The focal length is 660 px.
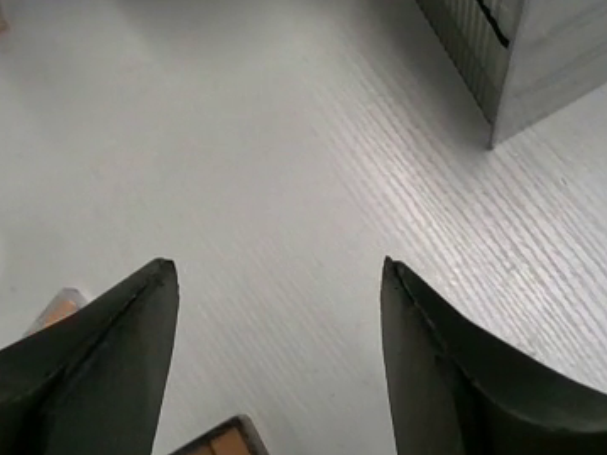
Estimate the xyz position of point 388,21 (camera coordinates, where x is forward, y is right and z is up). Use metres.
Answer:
(0.347, 0.045, 0.109)

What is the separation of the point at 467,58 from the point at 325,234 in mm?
110

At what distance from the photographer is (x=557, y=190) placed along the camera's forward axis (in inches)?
12.48

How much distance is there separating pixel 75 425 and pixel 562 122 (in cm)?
29.2

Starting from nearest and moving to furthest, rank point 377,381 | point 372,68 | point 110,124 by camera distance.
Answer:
1. point 377,381
2. point 372,68
3. point 110,124

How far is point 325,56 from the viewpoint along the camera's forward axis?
352 mm

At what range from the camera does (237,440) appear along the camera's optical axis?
1.071ft

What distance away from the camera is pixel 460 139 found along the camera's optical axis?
330 millimetres

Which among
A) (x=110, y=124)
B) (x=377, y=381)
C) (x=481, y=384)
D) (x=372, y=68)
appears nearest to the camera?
(x=481, y=384)

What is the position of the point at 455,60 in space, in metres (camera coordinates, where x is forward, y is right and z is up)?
(0.329, 0.076, 0.084)

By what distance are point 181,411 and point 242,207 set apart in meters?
0.11

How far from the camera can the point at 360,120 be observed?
342 millimetres

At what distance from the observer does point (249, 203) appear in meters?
0.35

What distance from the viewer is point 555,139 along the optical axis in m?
0.32

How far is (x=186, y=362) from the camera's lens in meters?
0.34

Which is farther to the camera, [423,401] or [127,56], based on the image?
[127,56]

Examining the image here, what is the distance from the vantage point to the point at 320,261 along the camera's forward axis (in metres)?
0.34

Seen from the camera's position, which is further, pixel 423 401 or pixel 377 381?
pixel 377 381

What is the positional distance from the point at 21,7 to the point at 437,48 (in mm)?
251

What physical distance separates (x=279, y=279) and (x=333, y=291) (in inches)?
1.12

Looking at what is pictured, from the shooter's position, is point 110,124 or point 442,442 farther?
point 110,124

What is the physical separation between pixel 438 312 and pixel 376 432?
22.2 centimetres

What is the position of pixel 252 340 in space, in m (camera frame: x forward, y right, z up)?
(0.337, -0.026, -0.057)
